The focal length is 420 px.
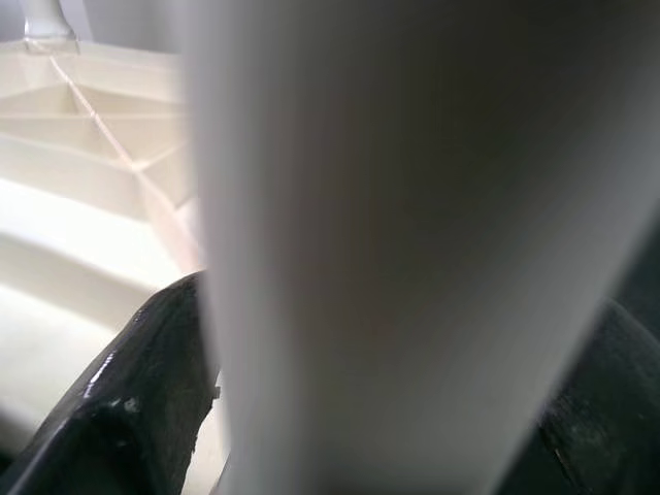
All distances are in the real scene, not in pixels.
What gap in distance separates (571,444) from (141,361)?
64 millimetres

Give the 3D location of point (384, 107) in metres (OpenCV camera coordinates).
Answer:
(0.006, -0.015, 0.048)

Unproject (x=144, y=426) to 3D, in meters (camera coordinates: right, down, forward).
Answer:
(-0.026, 0.026, 0.057)

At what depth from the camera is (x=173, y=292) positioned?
0.072m

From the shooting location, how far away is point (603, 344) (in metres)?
0.061

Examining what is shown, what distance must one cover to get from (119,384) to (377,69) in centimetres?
5.3

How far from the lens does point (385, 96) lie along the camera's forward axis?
0.047 meters

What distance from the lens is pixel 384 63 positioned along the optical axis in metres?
0.047

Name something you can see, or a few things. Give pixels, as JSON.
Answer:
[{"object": "leg", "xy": [413, 205]}]

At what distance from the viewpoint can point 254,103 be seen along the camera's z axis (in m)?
0.062

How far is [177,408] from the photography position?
64mm

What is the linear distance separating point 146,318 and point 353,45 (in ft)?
0.169

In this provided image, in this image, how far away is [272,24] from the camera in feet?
0.183

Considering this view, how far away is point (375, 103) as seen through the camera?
0.157 ft
